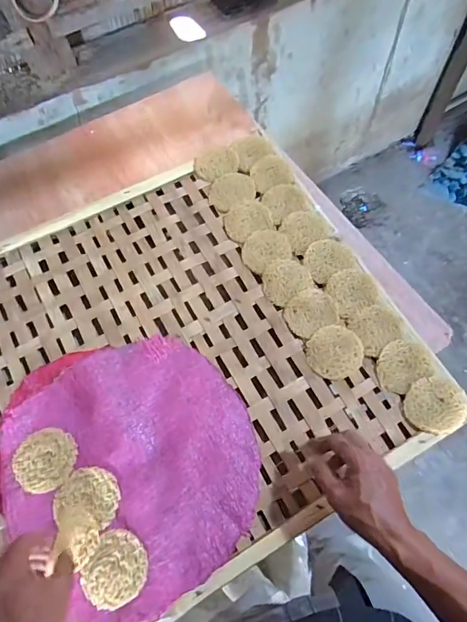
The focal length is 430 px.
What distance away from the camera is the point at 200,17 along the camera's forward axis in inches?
37.12

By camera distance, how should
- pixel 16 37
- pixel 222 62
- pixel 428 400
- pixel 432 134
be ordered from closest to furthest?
pixel 428 400
pixel 16 37
pixel 222 62
pixel 432 134

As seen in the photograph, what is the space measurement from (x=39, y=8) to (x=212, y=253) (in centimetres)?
51.7

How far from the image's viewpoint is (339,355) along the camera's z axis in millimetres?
633

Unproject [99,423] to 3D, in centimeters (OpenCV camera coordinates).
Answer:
(-18.0, 15.2, 58.3)

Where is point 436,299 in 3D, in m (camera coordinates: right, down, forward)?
(0.693, -0.040, 1.475)

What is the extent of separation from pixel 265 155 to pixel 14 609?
71.0 cm

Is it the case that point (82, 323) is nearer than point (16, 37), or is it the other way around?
point (82, 323)

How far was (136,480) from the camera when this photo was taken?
56.7 cm

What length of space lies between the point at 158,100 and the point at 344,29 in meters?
0.556

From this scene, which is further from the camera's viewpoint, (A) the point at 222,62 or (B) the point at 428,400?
(A) the point at 222,62

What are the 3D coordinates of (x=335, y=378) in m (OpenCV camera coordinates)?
(0.147, 0.097, 0.626)

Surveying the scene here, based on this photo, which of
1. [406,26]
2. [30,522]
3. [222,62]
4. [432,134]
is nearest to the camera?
[30,522]

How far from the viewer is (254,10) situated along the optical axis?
95.4 cm

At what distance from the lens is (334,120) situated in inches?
55.16

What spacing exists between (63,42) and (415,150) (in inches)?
52.97

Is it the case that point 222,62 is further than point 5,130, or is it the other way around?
point 222,62

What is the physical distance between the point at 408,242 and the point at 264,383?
1.133 m

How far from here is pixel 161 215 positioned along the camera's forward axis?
2.424ft

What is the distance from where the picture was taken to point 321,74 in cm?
118.1

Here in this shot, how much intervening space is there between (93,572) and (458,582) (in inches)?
15.68

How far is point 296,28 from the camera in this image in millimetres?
1025

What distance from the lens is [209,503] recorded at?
554 mm
